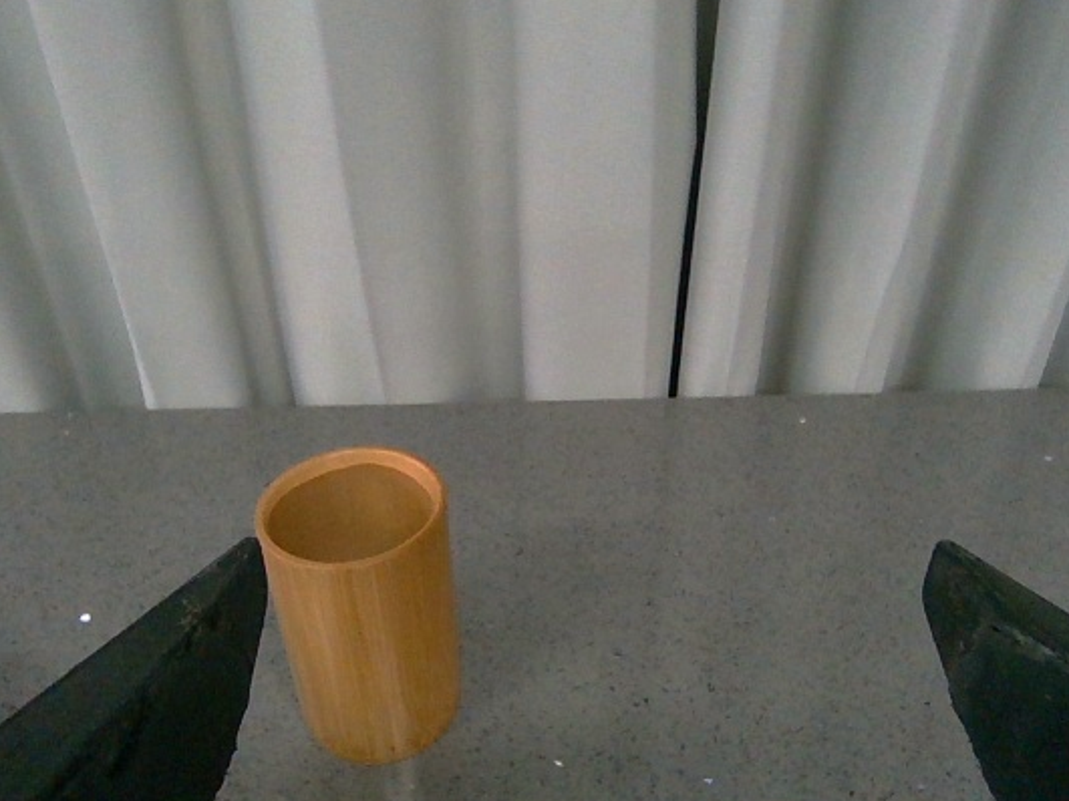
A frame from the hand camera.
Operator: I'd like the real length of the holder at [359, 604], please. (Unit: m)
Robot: Approximately 0.15 meters.
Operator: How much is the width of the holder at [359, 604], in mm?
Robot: Approximately 74 millimeters.
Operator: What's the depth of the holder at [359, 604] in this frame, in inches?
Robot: Approximately 12 inches.
